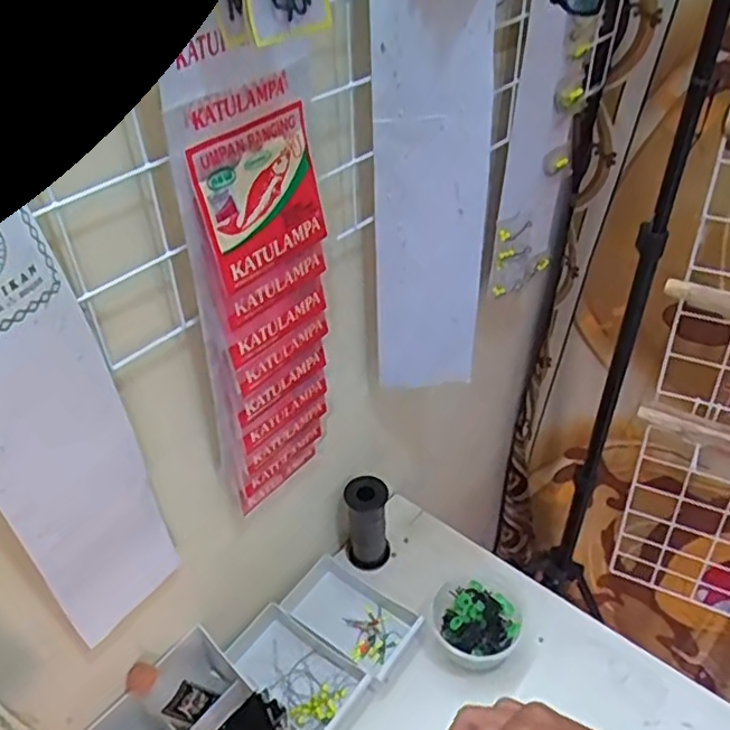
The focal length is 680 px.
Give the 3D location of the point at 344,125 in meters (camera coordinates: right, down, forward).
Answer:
(-0.016, -0.188, 0.532)

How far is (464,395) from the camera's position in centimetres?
119.1

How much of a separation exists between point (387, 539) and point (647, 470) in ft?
1.47

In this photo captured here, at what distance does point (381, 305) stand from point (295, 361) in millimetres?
124

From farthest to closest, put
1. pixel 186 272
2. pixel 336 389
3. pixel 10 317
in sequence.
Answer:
pixel 336 389
pixel 186 272
pixel 10 317

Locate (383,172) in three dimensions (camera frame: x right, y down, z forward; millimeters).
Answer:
(15, -156, 552)

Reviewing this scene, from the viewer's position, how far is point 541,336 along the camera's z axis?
3.400 feet

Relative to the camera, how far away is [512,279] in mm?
814

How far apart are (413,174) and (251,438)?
256 mm

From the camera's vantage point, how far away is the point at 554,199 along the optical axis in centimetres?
79.5

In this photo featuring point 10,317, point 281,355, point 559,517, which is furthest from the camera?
point 559,517

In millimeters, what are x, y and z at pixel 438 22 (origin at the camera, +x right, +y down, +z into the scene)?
(53, -245, 486)

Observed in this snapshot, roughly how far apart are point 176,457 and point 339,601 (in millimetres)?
309

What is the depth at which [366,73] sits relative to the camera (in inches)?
19.72

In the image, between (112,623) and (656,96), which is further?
(656,96)

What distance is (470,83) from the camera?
526mm

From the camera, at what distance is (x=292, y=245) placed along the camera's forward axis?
0.48 metres

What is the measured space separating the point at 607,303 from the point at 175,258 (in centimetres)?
67.7

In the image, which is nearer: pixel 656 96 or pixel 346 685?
pixel 346 685

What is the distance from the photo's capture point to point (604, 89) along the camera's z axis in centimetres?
80.9

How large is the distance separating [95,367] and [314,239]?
179 mm

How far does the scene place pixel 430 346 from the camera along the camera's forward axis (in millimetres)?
667
